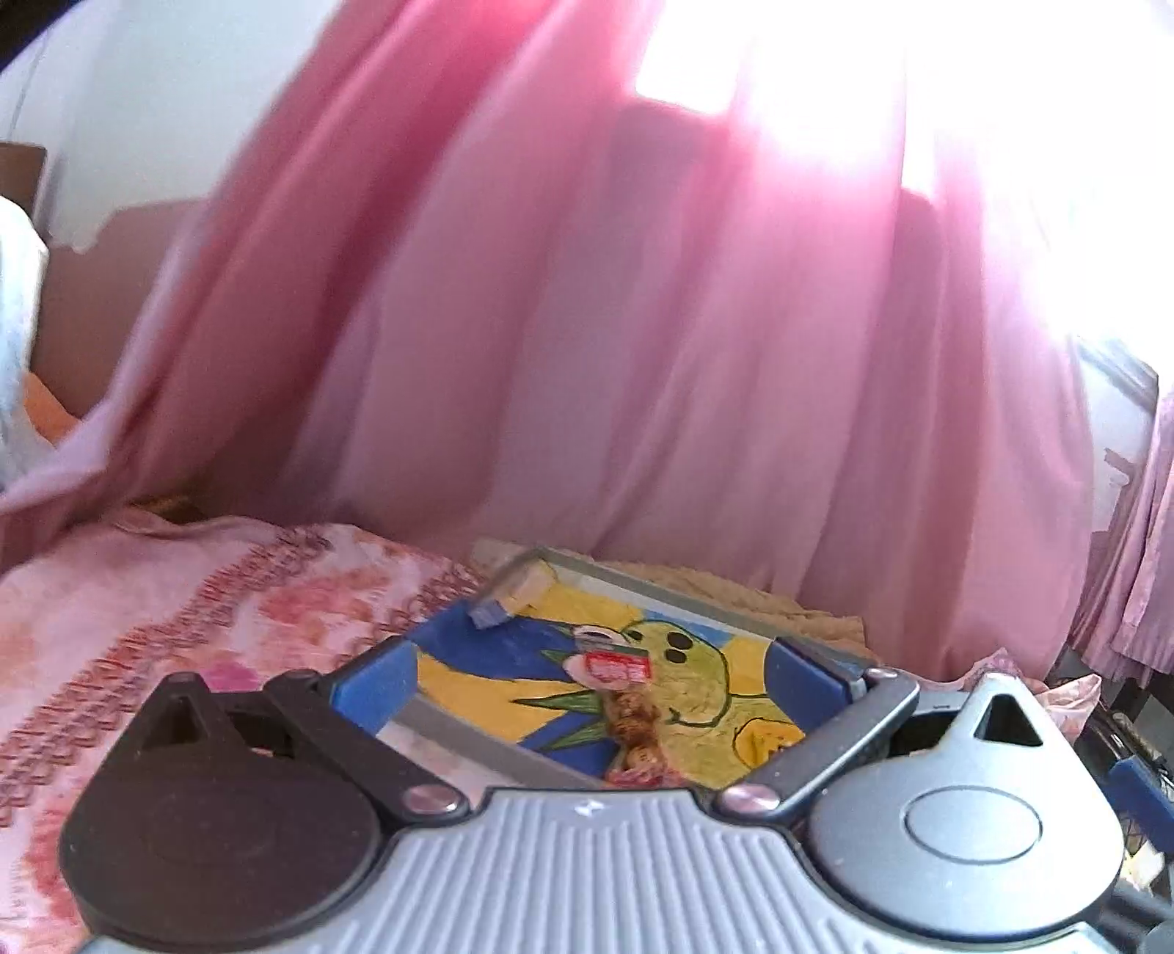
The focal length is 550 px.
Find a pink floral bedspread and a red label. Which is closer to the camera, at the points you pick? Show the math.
Pink floral bedspread: at (136, 597), depth ~ 34.2 cm
Red label: at (609, 667), depth ~ 41.0 cm
Depths: 34.2 < 41.0
Closer: pink floral bedspread
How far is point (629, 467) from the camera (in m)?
0.59
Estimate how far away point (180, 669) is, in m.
0.29
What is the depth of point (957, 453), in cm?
47.1
